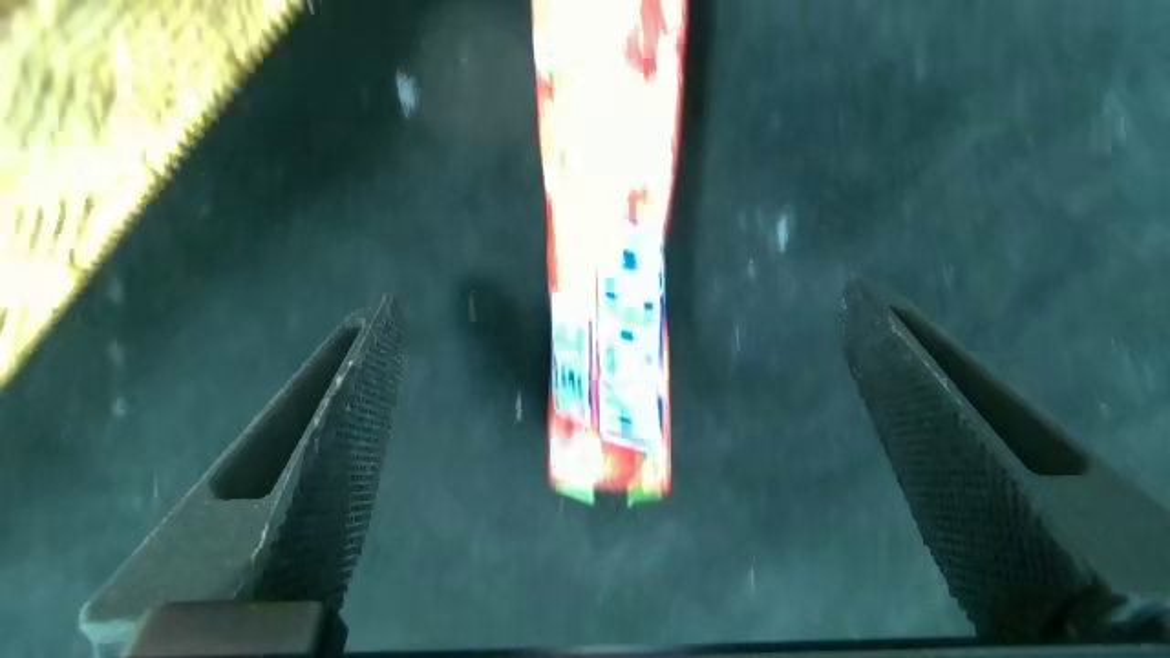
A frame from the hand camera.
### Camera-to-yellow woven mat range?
10.0 centimetres.

